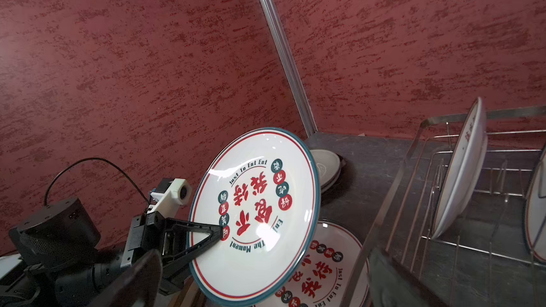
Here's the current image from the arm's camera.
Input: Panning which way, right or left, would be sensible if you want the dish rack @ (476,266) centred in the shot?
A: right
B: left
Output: A: right
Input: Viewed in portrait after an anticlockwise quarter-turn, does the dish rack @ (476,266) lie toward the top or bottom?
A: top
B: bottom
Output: A: top
